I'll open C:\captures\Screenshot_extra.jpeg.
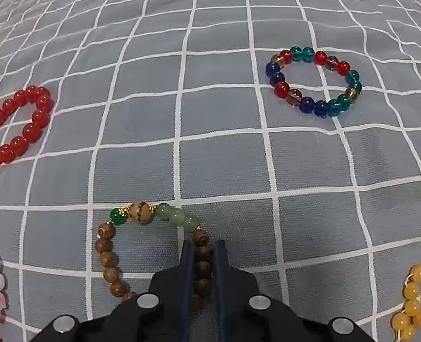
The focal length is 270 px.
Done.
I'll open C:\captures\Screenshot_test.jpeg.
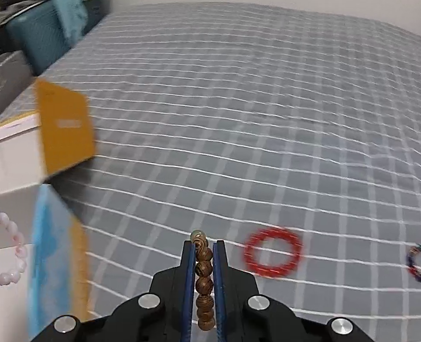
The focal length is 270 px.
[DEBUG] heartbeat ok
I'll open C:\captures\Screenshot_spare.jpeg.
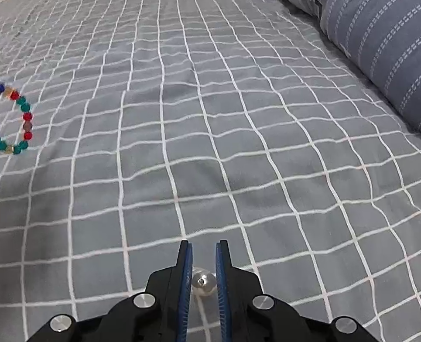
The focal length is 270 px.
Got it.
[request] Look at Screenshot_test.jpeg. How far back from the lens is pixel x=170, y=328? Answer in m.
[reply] around 0.064 m
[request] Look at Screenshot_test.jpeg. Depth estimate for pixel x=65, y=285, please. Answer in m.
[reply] around 0.243 m
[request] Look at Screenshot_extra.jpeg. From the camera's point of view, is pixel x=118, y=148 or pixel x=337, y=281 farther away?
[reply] pixel x=118, y=148
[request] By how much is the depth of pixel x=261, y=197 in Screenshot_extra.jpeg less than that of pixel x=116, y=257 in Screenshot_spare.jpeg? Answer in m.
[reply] 0.061 m
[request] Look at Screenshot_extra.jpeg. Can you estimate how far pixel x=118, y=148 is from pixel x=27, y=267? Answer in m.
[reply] around 0.092 m
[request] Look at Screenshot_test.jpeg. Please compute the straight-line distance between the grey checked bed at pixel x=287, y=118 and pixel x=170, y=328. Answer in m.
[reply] around 0.495 m
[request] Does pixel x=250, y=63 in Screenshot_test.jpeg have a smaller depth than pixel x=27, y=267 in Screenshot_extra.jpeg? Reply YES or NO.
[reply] NO
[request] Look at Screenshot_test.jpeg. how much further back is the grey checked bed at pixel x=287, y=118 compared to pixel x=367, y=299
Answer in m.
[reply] around 0.253 m
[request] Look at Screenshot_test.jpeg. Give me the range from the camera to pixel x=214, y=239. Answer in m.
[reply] around 0.337 m
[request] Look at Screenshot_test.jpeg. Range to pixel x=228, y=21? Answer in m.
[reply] around 0.823 m
